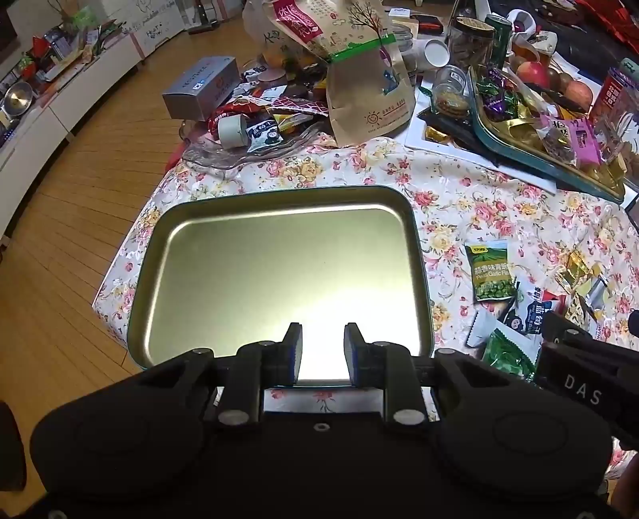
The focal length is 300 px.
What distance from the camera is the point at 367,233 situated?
1.066 feet

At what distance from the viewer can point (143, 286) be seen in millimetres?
296

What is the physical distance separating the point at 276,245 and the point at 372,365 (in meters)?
0.245

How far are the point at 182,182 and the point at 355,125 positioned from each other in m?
0.251

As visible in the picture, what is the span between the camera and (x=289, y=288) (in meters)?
0.306

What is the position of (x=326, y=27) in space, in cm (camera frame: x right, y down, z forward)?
(0.4, -28.1, 27.8)

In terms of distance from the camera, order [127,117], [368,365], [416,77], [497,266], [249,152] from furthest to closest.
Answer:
[127,117]
[416,77]
[249,152]
[497,266]
[368,365]

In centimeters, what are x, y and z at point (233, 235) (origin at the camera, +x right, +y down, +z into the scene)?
(-10.5, -3.0, 34.2)

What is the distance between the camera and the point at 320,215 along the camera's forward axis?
1.119ft

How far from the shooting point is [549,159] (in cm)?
29.2

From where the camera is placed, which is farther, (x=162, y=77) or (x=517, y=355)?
(x=162, y=77)

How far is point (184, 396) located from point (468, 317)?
279 mm

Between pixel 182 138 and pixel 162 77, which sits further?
pixel 162 77

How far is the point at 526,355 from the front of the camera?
0.710 feet

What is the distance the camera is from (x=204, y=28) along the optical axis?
5.258 feet

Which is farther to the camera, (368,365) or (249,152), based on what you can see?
(249,152)

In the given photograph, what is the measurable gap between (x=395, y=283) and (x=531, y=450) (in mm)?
258

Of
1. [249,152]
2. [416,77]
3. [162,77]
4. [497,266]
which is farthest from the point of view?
[162,77]

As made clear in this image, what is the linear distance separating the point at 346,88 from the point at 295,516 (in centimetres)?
39.7

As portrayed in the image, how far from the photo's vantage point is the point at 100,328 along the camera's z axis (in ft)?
2.086

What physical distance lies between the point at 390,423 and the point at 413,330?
22.7 cm

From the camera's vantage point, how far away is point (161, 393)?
63 millimetres

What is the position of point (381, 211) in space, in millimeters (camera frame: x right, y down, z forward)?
(68, -56, 335)
